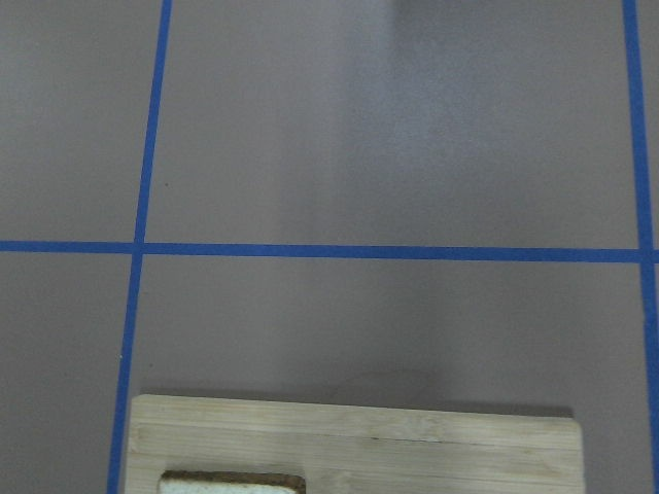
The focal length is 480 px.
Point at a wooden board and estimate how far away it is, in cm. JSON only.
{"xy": [360, 450], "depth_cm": 34.3}
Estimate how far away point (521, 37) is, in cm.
39.4
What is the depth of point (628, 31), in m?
0.38
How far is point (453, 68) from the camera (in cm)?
39.9
